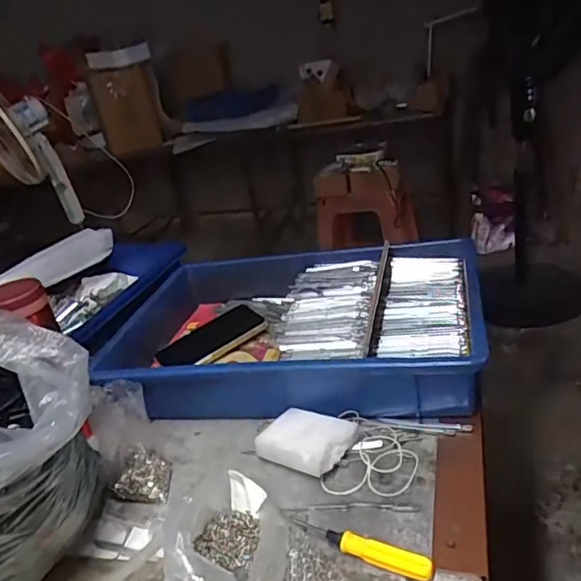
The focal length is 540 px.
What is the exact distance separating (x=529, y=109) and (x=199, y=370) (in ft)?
4.36

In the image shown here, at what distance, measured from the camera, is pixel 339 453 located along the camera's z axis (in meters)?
0.49

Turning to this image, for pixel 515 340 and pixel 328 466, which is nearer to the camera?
pixel 328 466

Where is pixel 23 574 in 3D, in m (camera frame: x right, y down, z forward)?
(-0.193, 0.206, 0.391)

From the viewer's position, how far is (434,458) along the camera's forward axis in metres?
0.49

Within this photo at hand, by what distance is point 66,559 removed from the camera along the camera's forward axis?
0.46m

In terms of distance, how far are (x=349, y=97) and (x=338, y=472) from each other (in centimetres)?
170.7

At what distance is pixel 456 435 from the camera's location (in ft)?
1.64

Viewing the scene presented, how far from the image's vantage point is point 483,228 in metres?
2.08

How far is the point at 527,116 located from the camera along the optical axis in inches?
60.01

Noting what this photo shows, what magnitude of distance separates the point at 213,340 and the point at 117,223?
5.176 feet

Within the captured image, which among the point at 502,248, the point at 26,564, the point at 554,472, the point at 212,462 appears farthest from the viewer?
the point at 502,248

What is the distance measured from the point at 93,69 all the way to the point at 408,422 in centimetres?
180.1

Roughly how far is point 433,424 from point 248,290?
372 mm

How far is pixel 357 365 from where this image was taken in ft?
1.64

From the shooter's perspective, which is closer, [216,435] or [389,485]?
[389,485]

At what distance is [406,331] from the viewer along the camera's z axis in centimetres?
57.9

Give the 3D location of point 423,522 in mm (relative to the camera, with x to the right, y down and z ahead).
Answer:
(104, 183, 425)

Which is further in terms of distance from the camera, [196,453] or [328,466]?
[196,453]

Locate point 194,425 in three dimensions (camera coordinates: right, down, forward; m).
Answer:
(-0.105, 0.148, 0.592)

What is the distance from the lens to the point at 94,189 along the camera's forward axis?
77.82 inches

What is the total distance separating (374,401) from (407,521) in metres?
0.13

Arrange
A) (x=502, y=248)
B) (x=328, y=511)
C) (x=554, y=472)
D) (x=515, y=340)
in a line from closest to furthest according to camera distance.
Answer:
(x=328, y=511), (x=554, y=472), (x=515, y=340), (x=502, y=248)
